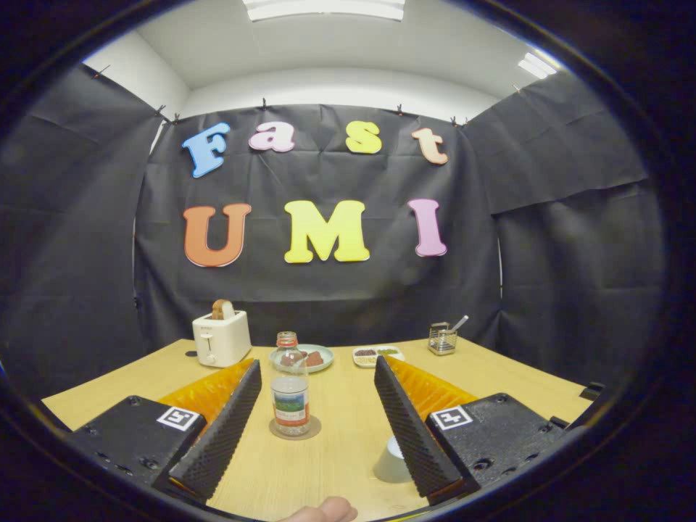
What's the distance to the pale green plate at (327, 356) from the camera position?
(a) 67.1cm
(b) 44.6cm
a
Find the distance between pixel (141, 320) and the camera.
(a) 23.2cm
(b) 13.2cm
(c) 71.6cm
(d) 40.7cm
c
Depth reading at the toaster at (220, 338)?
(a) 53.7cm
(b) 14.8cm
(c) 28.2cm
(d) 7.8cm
a
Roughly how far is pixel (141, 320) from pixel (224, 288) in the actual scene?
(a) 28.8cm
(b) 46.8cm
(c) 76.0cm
b
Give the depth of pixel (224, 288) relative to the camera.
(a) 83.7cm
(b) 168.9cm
a
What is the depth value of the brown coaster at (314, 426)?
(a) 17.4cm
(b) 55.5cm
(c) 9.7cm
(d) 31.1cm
d
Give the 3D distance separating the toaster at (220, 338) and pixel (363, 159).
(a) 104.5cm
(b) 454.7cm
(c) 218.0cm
a
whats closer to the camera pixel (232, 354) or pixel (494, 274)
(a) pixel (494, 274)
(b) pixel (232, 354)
b
